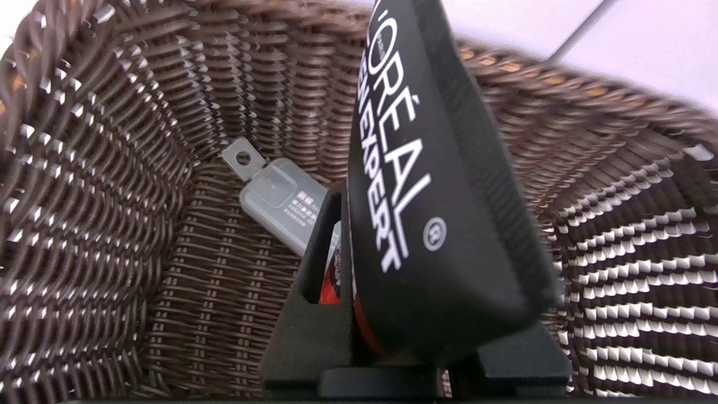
Depth-wise, the surface at (81, 90) or the surface at (245, 64): which comes first?
A) the surface at (81, 90)
B) the surface at (245, 64)
Answer: A
Tell me: the surface at (160, 240) or the surface at (107, 302), which is nearer the camera?
A) the surface at (160, 240)
B) the surface at (107, 302)
Answer: B
From where this photo was taken, how far away is the surface at (698, 328)?
A) 6.4 in
B) 11.8 in
Answer: A
How far is the surface at (234, 250) from me, looking through this camera?
A) 11.7 in
B) 7.8 in
C) 5.3 in
Answer: B
How far is the surface at (160, 240) located from the surface at (245, 64)?
A) 1.5 in
B) 2.4 in
C) 0.9 in
D) 3.9 in
Answer: D
